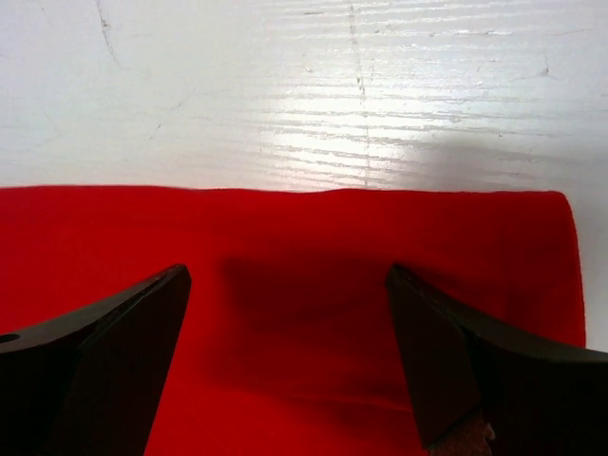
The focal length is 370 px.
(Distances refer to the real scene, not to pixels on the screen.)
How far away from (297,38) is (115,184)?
11.6 cm

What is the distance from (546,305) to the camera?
0.441ft

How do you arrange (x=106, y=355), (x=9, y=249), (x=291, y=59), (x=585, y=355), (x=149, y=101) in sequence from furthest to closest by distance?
(x=9, y=249) > (x=149, y=101) > (x=291, y=59) > (x=106, y=355) > (x=585, y=355)

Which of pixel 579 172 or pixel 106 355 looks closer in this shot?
pixel 106 355

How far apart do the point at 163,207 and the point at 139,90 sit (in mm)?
57

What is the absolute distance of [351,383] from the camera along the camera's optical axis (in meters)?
0.161

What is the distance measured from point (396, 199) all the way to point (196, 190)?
0.092 meters

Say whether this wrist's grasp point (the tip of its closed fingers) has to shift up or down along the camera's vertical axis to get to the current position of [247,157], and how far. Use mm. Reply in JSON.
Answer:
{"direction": "up", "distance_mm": 50}

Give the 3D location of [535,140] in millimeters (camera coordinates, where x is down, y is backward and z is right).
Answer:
(-33, -129, 81)

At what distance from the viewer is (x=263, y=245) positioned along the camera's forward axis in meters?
0.164

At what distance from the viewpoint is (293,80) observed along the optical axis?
15.3cm

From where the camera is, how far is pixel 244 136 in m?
0.163

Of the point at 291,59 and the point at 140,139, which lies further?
the point at 140,139

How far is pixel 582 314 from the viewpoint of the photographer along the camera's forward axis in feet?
0.430

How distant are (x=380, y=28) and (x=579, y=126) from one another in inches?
3.07

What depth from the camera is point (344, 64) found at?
0.477 feet

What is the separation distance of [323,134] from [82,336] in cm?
11.1

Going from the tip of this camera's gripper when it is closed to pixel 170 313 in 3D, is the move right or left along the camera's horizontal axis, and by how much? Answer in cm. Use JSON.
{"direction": "left", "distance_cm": 4.0}

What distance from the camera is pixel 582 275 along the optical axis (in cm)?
13.1

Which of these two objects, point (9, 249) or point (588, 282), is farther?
point (9, 249)

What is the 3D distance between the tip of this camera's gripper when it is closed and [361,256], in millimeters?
30

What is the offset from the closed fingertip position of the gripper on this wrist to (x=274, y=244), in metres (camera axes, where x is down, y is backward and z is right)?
(-0.012, -0.013, -0.007)

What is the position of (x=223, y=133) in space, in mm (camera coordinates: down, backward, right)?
(-45, -166, -36)

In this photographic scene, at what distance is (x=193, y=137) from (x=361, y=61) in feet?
0.268

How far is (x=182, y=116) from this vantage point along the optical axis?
171mm

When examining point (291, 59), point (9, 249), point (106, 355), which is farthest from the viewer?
point (9, 249)

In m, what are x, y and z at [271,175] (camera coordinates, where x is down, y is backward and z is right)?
(-0.025, -0.162, -0.014)
